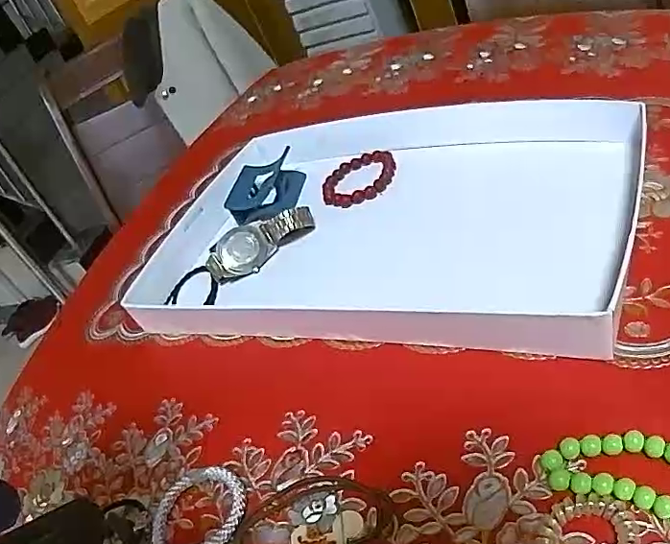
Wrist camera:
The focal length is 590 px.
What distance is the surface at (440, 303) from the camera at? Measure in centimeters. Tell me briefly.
Roughly 32.8 centimetres.
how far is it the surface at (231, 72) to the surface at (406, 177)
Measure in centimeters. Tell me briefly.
roughly 70.5 centimetres
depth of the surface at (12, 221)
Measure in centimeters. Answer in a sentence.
That's 226.5 centimetres.
